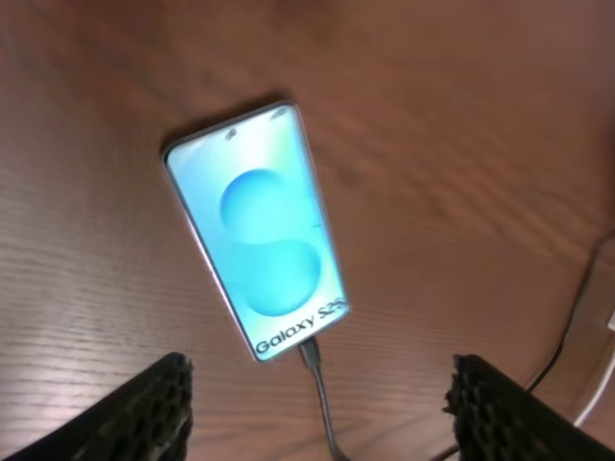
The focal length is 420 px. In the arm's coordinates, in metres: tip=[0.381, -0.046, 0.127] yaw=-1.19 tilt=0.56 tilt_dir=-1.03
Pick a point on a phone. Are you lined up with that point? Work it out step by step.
Phone: pixel (241, 170)
Spot straight below the gripper: (170, 211)
Error right in the picture ≈ 0.034 m
Error up in the picture ≈ 0.019 m
Picture right, in the arm's axes = (cos(yaw), sin(yaw)) = (cos(-1.19), sin(-1.19)) = (0.372, -0.928)
Picture up, in the arm's axes = (-sin(yaw), cos(yaw)) = (0.928, 0.372)
Move = error right · picture right + error up · picture up = 0.034 · (0.372, -0.928) + 0.019 · (0.928, 0.372) = (0.030, -0.024) m
Goal = tip + move = (0.381, -0.046) + (0.030, -0.024) = (0.411, -0.070) m
Length of the move = √(0.030² + (-0.024)²) = 0.038 m
Lined up (within 0.02 m)? 0.038 ≥ 0.02, so no
